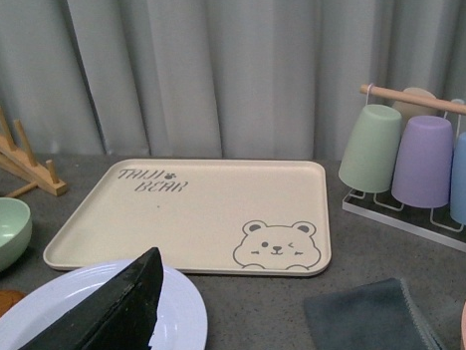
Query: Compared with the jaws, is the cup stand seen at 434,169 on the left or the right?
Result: right
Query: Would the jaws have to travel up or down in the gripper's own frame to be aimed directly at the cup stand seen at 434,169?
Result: down
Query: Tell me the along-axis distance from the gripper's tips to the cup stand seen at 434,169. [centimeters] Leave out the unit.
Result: 35.8
